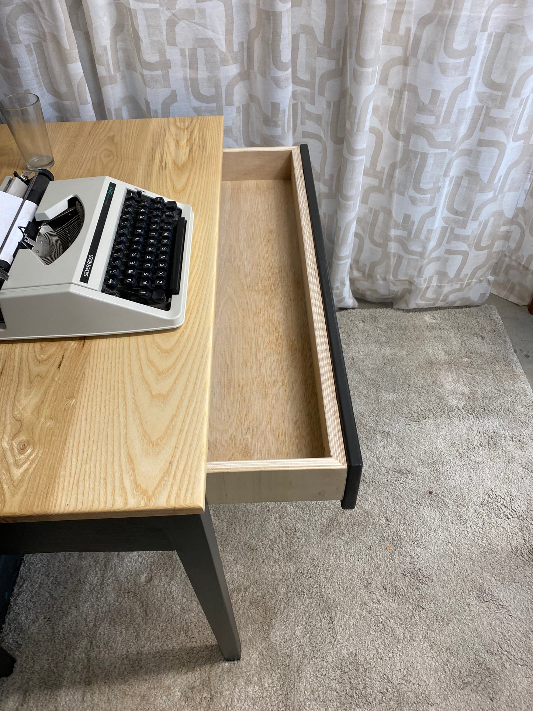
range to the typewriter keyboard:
4.9 feet.
